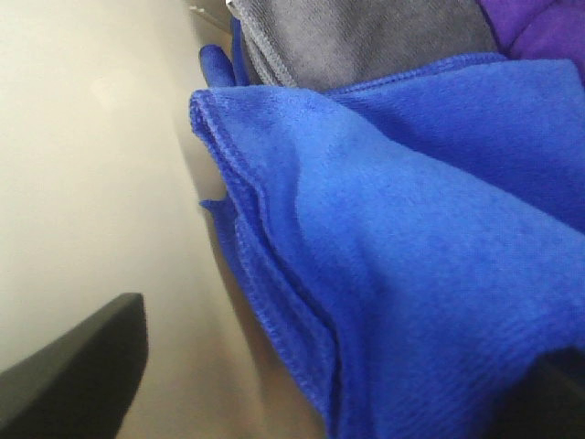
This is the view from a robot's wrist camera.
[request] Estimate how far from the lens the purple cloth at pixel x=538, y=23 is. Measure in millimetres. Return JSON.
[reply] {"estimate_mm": 176}
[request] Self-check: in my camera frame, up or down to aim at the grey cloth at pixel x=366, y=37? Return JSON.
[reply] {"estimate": "up"}
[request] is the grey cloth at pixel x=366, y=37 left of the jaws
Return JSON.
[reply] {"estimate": false}
